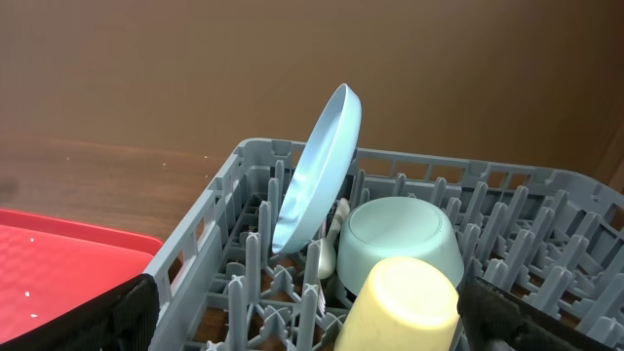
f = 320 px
Input: does the camera sit more than 8 centimeters from the yellow cup
Reply YES or NO. If it isn't there, say 'N/A'.
Output: YES
Input: Find the green bowl and give the pixel. If it isn't there, say 'N/A'.
Output: (400,239)
Input: Would the dishwasher rack at pixel (224,185) be more than 50 centimeters from the camera in this shot? Reply YES or NO. If it isn't there, say 'N/A'.
Output: NO
Input: Give me the depth of point (561,178). Give it in cm. A rough figure will do. Number only.
Output: 45
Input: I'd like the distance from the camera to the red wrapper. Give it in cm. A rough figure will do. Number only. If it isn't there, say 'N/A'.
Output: N/A
